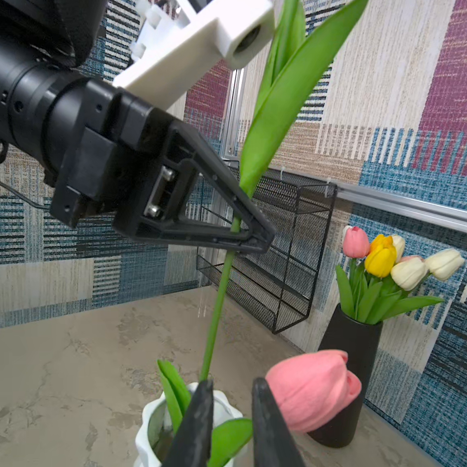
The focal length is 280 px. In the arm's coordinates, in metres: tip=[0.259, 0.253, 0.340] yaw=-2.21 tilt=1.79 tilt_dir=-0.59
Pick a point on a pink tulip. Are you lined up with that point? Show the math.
Pink tulip: pixel (357, 239)
Going straight down, the gripper lands: below the picture
Gap right in the picture ≈ 0.187 m
Gap up in the picture ≈ 0.316 m
Picture right, in the arm's axes = (cos(yaw), sin(yaw)) = (cos(-2.21), sin(-2.21)) = (-0.597, -0.803)
Picture up, in the arm's axes = (-sin(yaw), cos(yaw)) = (0.803, -0.597)
Move = gap right * picture right + gap up * picture up = 0.187 * (-0.597, -0.803) + 0.316 * (0.803, -0.597) = (0.142, -0.339) m
Goal = tip + move = (0.259, 0.253) + (0.142, -0.339) = (0.401, -0.086) m
Length of the move = sqrt(0.142^2 + (-0.339)^2) = 0.368 m
Lined up (within 0.02 m)? 0.368 >= 0.02, so no
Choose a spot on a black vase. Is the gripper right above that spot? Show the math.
Black vase: pixel (351, 336)
Going straight down, the gripper lands: below the picture
Gap right in the picture ≈ 0.208 m
Gap up in the picture ≈ 0.293 m
Picture right, in the arm's axes = (cos(yaw), sin(yaw)) = (cos(-2.21), sin(-2.21)) = (-0.597, -0.803)
Picture up, in the arm's axes = (-sin(yaw), cos(yaw)) = (0.803, -0.597)
Move = gap right * picture right + gap up * picture up = 0.208 * (-0.597, -0.803) + 0.293 * (0.803, -0.597) = (0.111, -0.342) m
Goal = tip + move = (0.259, 0.253) + (0.111, -0.342) = (0.370, -0.089) m
Length of the move = sqrt(0.111^2 + (-0.342)^2) = 0.360 m
Lined up (within 0.02 m)? 0.360 >= 0.02, so no
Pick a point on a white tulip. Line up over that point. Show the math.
White tulip: pixel (444, 262)
Going straight down, the gripper lands: below the picture
Gap right in the picture ≈ 0.280 m
Gap up in the picture ≈ 0.262 m
Picture right, in the arm's axes = (cos(yaw), sin(yaw)) = (cos(-2.21), sin(-2.21)) = (-0.597, -0.803)
Picture up, in the arm's axes = (-sin(yaw), cos(yaw)) = (0.803, -0.597)
Move = gap right * picture right + gap up * picture up = 0.280 * (-0.597, -0.803) + 0.262 * (0.803, -0.597) = (0.043, -0.381) m
Goal = tip + move = (0.259, 0.253) + (0.043, -0.381) = (0.302, -0.128) m
Length of the move = sqrt(0.043^2 + (-0.381)^2) = 0.383 m
Lined up before moving (within 0.02 m)? 0.383 >= 0.02, so no
